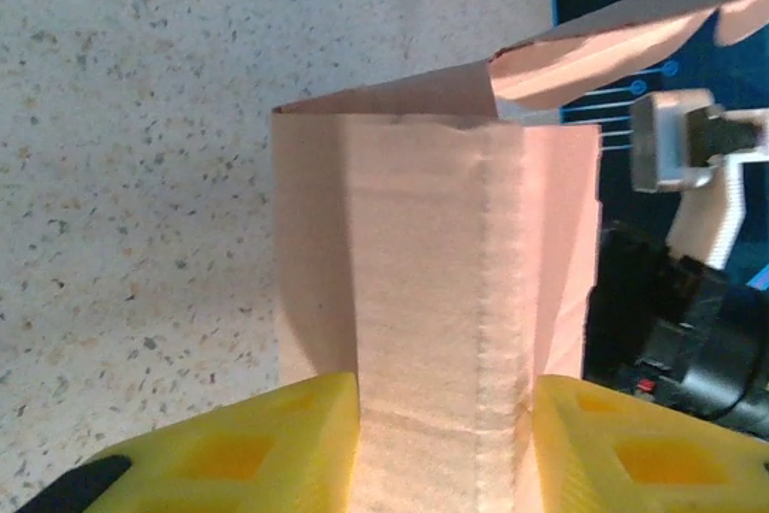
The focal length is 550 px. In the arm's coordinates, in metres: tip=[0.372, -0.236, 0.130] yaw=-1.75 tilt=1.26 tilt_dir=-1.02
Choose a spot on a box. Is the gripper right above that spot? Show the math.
Box: at (424, 243)
Where the gripper would land: (32, 370)
Error right in the image ≈ -0.017 m (measured in the arm's xy plane; from this camera angle, the point appears right of the landing spot)
Error up in the image ≈ 0.024 m
Image right, in the arm's axes = (cos(yaw), sin(yaw)) = (cos(-1.75), sin(-1.75)) = (-0.178, -0.984)
Image up, in the arm's axes = (-sin(yaw), cos(yaw)) = (0.984, -0.178)
Move = error right × image right + error up × image up = -0.017 × (-0.178, -0.984) + 0.024 × (0.984, -0.178) = (0.027, 0.012) m
New position = tip + move = (0.372, -0.236) + (0.027, 0.012) = (0.399, -0.224) m
Length of the move = √(0.027² + 0.012²) = 0.030 m
Lined up (within 0.02 m)? 0.030 ≥ 0.02, so no
